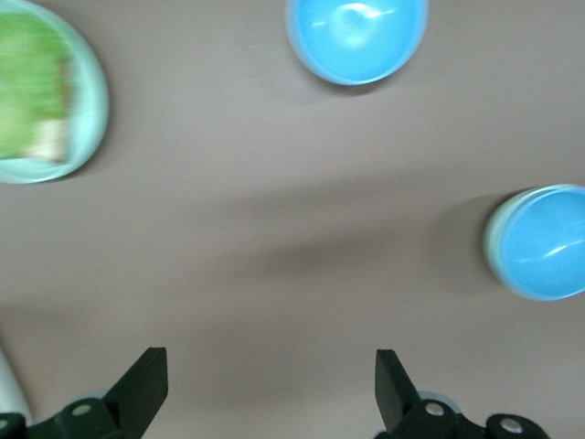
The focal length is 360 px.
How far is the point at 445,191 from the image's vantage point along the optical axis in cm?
45.1

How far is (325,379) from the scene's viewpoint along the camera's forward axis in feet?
1.699

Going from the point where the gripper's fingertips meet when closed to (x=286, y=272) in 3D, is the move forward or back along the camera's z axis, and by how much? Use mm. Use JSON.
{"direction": "forward", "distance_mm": 313}

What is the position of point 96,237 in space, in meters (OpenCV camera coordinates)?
(-0.262, 0.018, 0.464)

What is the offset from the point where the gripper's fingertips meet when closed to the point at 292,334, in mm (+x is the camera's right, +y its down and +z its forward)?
(6, 94, 336)

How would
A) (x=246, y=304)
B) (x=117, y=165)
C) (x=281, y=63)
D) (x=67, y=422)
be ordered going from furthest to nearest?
(x=246, y=304) > (x=117, y=165) > (x=281, y=63) > (x=67, y=422)

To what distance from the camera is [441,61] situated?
412mm

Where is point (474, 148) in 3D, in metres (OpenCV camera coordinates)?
(0.223, -0.093, 0.437)

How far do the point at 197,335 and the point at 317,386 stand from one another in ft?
0.626

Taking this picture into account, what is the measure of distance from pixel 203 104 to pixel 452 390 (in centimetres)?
53.0

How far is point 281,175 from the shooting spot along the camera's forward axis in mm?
446

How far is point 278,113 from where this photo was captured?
428 mm

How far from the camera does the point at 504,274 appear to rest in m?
0.430

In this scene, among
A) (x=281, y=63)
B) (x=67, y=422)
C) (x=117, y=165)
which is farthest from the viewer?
(x=117, y=165)

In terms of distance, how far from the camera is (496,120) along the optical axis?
429 millimetres

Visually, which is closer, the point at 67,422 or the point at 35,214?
the point at 67,422

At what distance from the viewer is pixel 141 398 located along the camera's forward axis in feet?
0.409

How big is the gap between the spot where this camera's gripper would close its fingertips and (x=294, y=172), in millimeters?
308

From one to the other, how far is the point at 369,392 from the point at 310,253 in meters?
0.236

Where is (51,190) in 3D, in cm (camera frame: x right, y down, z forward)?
(-31.2, -4.2, 45.0)

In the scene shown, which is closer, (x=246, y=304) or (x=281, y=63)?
(x=281, y=63)

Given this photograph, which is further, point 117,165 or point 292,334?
point 292,334

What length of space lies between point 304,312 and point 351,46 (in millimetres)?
342

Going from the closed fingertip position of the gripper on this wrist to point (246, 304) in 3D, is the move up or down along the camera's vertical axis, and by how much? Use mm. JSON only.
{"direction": "down", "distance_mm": 49}

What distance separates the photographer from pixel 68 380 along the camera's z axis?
518mm

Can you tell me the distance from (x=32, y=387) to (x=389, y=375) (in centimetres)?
61.0

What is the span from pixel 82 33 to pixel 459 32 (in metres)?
0.435
